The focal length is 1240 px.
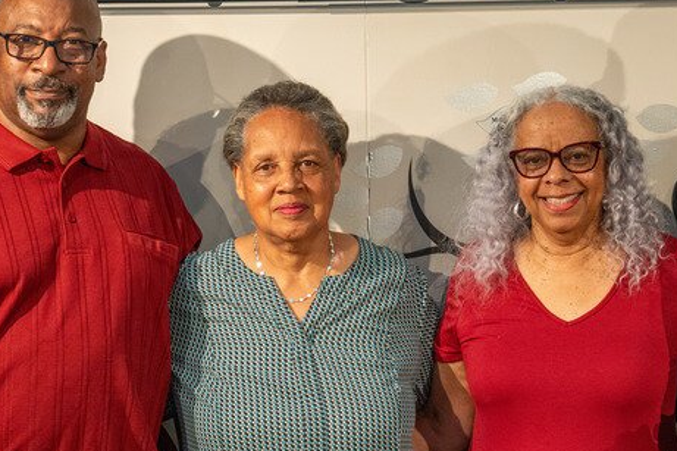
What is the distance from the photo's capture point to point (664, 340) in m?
2.83

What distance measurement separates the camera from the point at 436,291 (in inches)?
139

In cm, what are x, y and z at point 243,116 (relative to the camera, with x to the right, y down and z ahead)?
(-23, -26, 297)

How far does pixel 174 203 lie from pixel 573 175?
1.03 meters

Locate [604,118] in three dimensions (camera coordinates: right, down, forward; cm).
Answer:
(64, -26, 295)

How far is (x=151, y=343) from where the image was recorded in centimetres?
288

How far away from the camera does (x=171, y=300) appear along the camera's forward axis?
3005 mm

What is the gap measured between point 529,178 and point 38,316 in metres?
1.16

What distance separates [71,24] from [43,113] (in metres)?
0.22

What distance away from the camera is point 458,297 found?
302 centimetres

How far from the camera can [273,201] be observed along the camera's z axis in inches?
113

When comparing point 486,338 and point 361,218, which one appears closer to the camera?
point 486,338

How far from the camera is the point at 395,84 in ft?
11.7

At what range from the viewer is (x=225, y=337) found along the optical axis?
2.89m

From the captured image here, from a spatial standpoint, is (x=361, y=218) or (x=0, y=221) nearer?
(x=0, y=221)

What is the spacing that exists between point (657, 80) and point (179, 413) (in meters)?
1.64

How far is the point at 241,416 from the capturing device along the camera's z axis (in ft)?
9.14

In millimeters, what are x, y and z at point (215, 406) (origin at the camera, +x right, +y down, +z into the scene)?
(-279, 409, 2814)

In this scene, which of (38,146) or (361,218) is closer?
(38,146)

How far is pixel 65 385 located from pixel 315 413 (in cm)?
55

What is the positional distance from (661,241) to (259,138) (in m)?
0.99
